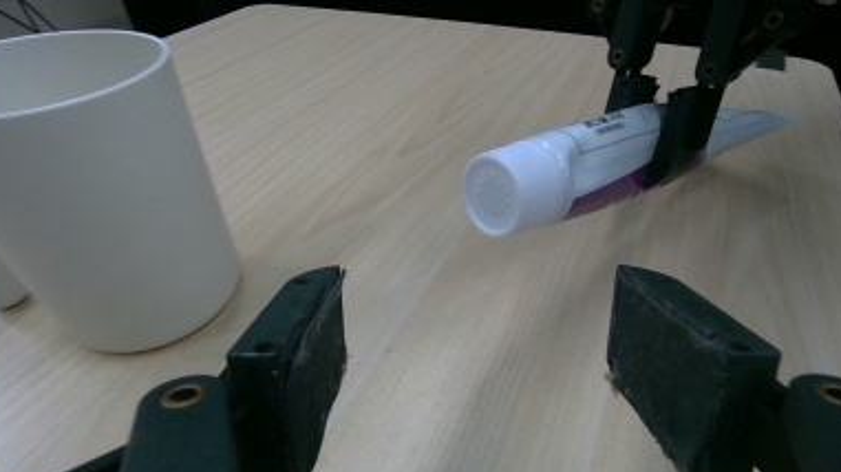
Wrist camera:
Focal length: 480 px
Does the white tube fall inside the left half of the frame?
no
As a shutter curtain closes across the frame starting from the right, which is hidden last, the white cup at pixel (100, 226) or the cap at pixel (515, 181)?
the white cup
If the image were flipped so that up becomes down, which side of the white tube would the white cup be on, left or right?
left
